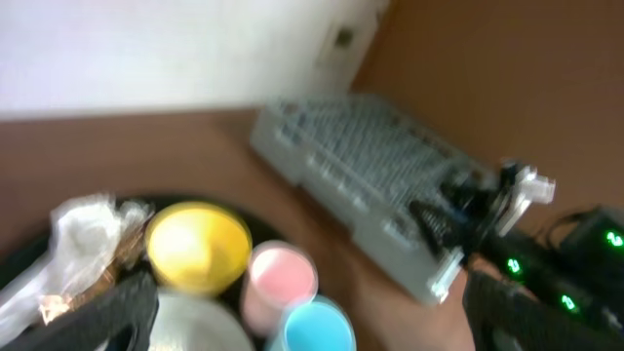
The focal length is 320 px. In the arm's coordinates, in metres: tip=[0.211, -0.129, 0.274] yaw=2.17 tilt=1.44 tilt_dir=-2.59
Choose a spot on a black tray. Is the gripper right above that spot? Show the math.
Black tray: at (24, 256)
Where the gripper would land: below the image
Offset right in the image: about -0.219 m
Offset up in the image: about 0.164 m
Image right, in the arm's axes = (cos(yaw), sin(yaw)) = (cos(2.17), sin(2.17)) = (-0.564, 0.826)
Image up, in the arm's axes = (-sin(yaw), cos(yaw)) = (-0.826, -0.564)
Move = offset right * image right + offset up * image up = -0.219 * (-0.564, 0.826) + 0.164 * (-0.826, -0.564) = (-0.012, -0.273) m
New position = tip + move = (0.211, -0.129) + (-0.012, -0.273) = (0.199, -0.402) m
Distance to move = sqrt((-0.012)^2 + (-0.273)^2) = 0.273 m
Lined up (within 0.02 m)? 0.273 >= 0.02, so no
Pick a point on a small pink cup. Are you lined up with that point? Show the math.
Small pink cup: at (280, 287)
Where the gripper would land: below the image
Offset right in the image: about 0.047 m
Offset up in the image: about 0.166 m
Image right, in the arm's axes = (cos(yaw), sin(yaw)) = (cos(2.17), sin(2.17)) = (-0.564, 0.826)
Image up, in the arm's axes = (-sin(yaw), cos(yaw)) = (-0.826, -0.564)
Move = offset right * image right + offset up * image up = 0.047 * (-0.564, 0.826) + 0.166 * (-0.826, -0.564) = (-0.164, -0.055) m
New position = tip + move = (0.211, -0.129) + (-0.164, -0.055) = (0.047, -0.184) m
Distance to move = sqrt((-0.164)^2 + (-0.055)^2) = 0.173 m
Lined up (within 0.02 m)? 0.173 >= 0.02, so no
